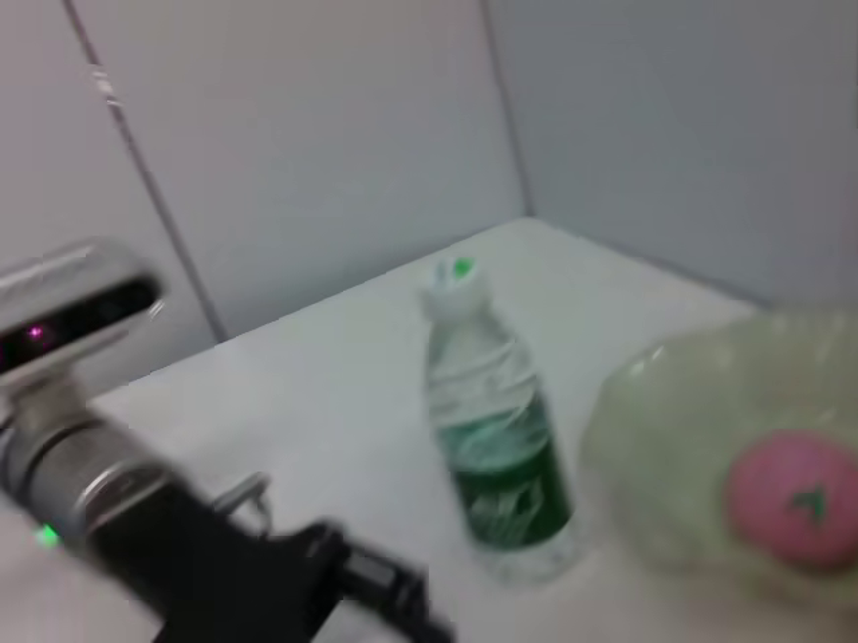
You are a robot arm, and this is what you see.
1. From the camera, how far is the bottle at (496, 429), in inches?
around 15.0 in
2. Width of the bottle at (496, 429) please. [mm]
around 57 mm
